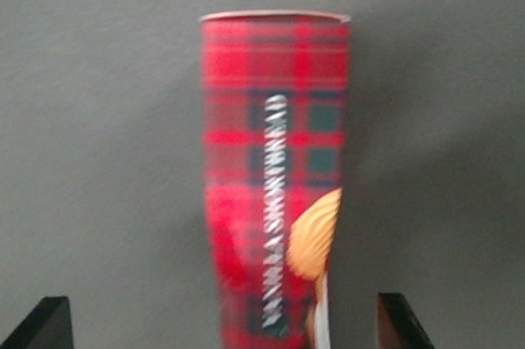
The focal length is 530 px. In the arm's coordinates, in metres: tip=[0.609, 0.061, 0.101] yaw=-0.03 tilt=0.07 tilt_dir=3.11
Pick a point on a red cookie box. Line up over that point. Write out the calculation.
Red cookie box: at (274, 205)
Going straight down, the gripper lands at: (220, 298)
Error right in the image: about 0.018 m
Error up in the image: about 0.033 m
Image right, in the arm's axes = (cos(yaw), sin(yaw)) = (cos(-0.03), sin(-0.03)) = (1.000, -0.030)
Image up, in the arm's axes = (-sin(yaw), cos(yaw)) = (0.030, 1.000)
Move = error right * image right + error up * image up = 0.018 * (1.000, -0.030) + 0.033 * (0.030, 1.000) = (0.019, 0.032) m
New position = tip + move = (0.609, 0.061) + (0.019, 0.032) = (0.628, 0.093) m
Length of the move = sqrt(0.019^2 + 0.032^2) = 0.037 m
Lined up to begin with (within 0.02 m)? 0.037 >= 0.02, so no
